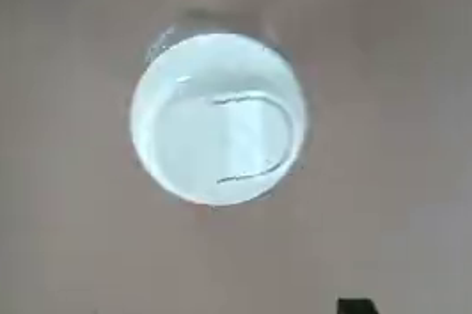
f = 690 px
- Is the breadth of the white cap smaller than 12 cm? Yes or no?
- yes
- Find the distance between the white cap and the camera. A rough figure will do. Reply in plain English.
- In camera coordinates, the white cap has a depth of 20 cm.
